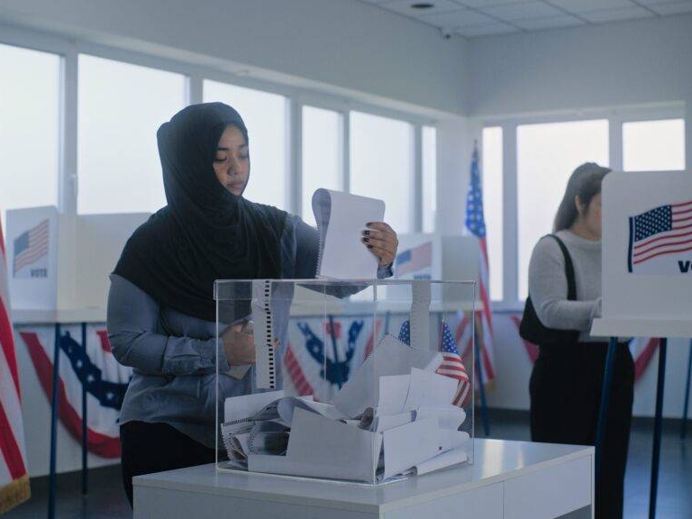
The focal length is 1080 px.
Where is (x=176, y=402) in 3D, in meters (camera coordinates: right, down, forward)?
(-0.31, 0.26, 1.94)

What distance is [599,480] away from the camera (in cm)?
326

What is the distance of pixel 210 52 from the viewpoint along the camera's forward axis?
6.39 meters

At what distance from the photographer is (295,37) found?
23.2 ft

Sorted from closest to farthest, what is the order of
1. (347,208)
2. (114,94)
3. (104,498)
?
(347,208) < (104,498) < (114,94)

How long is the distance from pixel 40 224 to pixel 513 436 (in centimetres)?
376

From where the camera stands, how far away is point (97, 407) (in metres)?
5.77

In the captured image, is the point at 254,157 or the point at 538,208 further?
the point at 538,208

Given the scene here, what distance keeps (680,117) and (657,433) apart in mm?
5621

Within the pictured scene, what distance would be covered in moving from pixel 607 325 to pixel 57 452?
142 inches

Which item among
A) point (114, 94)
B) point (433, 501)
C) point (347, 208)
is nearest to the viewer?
point (433, 501)

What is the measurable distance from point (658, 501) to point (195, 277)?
3804 mm

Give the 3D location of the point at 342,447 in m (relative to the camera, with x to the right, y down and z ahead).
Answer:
(0.00, 0.27, 1.54)

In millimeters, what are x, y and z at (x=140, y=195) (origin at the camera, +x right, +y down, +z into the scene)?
(-1206, -378, 6311)

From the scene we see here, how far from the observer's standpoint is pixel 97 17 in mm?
5685

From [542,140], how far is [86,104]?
4.30m

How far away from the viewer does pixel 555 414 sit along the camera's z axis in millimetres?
3353

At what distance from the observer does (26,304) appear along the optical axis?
16.8 ft

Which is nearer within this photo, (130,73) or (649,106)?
(130,73)

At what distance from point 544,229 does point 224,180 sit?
7181mm

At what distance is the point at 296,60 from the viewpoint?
709 centimetres

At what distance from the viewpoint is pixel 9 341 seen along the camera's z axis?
4149mm
